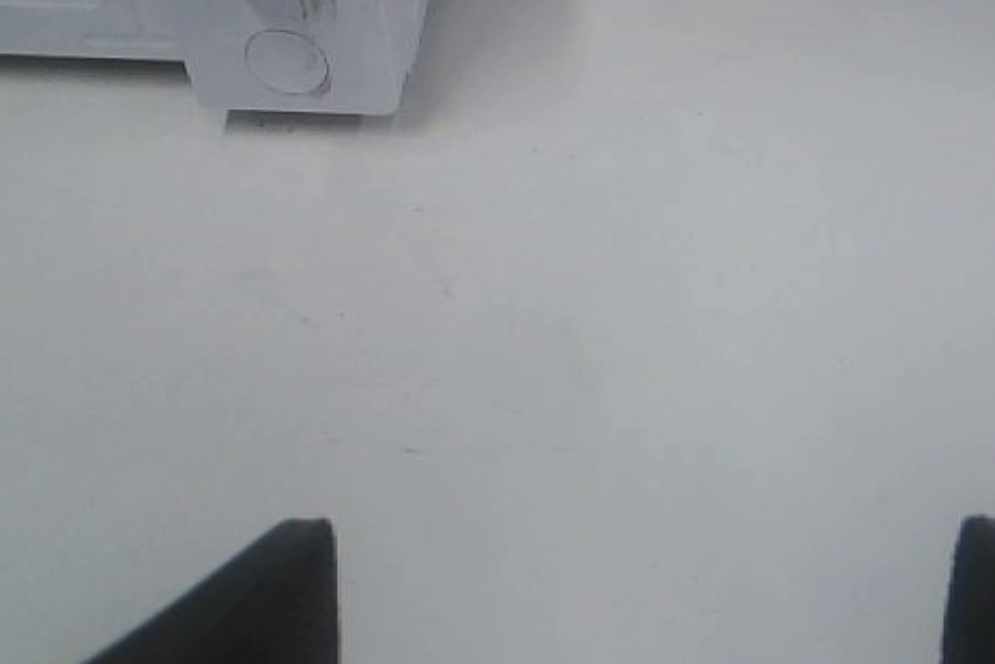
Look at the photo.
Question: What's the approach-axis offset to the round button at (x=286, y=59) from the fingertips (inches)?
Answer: The round button at (x=286, y=59): 15.7 inches.

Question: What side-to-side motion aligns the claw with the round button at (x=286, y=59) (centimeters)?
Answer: 15.3 centimeters left, approximately.

